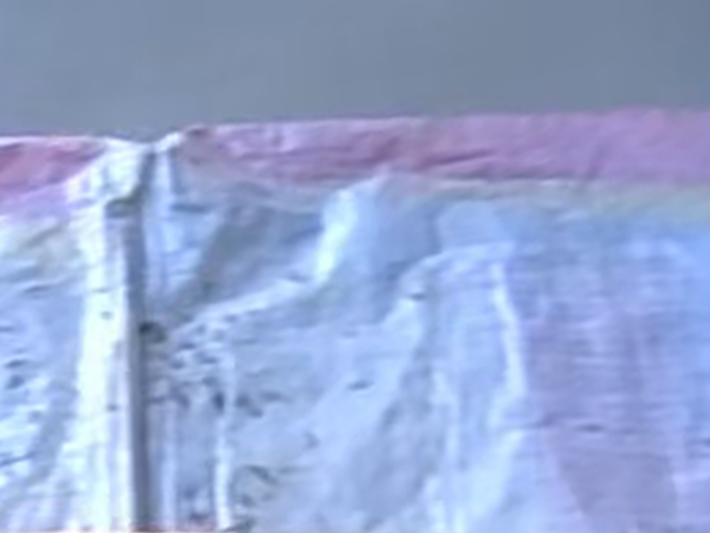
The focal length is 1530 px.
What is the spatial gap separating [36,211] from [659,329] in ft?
1.406

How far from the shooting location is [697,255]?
1069 millimetres

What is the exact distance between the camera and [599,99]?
1.265 m

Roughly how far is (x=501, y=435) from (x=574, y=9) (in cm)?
45.3

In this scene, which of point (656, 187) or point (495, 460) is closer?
point (495, 460)

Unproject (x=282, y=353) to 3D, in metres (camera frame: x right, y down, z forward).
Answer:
(-0.047, 0.056, 0.985)

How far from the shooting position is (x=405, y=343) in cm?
99.9

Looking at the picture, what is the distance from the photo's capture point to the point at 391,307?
1.019 m

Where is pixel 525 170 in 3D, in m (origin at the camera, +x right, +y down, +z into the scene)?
(0.123, -0.069, 1.114)

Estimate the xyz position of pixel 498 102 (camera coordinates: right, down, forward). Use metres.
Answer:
(0.116, -0.134, 1.250)

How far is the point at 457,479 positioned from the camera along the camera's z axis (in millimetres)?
930

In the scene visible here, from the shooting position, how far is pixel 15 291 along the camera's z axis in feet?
3.251

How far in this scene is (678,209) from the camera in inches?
43.18

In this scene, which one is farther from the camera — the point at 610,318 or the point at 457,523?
the point at 610,318

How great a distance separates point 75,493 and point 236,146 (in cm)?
29.9

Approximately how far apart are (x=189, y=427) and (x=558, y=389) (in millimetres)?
235

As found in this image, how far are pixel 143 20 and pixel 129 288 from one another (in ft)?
0.928

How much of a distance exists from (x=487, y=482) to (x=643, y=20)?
0.501 m

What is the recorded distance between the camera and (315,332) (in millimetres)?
1002

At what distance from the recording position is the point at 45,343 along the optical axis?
38.09 inches
